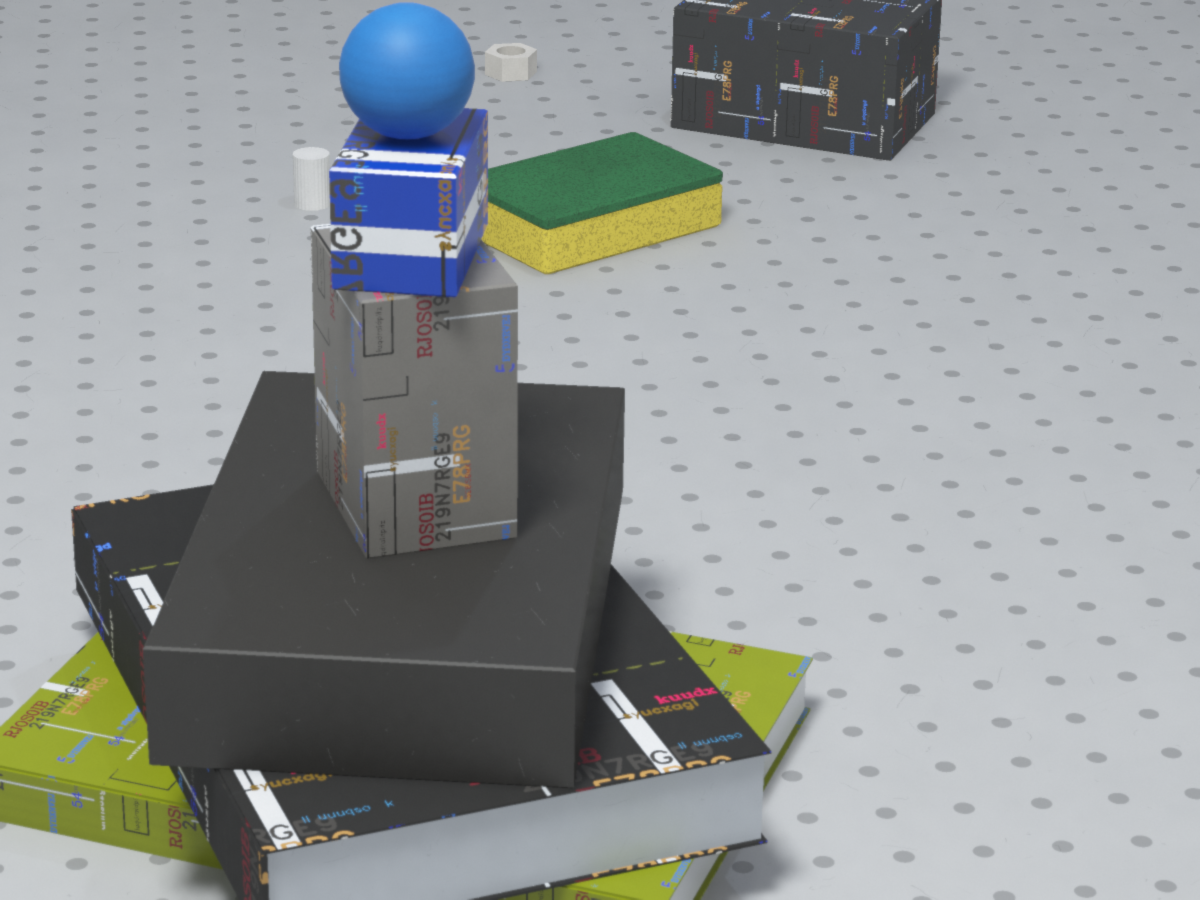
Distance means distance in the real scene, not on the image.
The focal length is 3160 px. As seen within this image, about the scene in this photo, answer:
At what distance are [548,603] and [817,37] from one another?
70.3cm

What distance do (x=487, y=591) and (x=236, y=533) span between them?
0.09 meters

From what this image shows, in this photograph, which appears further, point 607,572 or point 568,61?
point 568,61

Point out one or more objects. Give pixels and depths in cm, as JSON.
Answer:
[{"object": "ball", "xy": [406, 70], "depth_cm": 97.5}, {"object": "sponge", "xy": [598, 201], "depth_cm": 151.6}]

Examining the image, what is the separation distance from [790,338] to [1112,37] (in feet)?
1.62

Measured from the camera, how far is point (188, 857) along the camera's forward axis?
1046 millimetres

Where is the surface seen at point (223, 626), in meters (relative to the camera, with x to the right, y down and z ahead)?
(-0.118, 0.055, 0.987)

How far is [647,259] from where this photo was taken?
60.16 inches

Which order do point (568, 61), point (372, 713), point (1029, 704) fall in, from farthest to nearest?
1. point (568, 61)
2. point (1029, 704)
3. point (372, 713)

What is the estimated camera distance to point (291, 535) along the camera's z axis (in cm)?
104.3

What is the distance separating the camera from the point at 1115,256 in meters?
1.54

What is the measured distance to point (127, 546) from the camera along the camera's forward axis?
44.39 inches

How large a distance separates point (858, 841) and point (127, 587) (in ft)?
0.88

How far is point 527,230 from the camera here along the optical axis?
1.51 m

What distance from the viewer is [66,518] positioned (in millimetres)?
1271

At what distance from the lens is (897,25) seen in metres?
1.64

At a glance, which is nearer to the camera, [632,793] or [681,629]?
[632,793]

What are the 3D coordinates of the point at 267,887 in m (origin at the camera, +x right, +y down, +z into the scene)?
(-0.101, 0.132, 0.956)
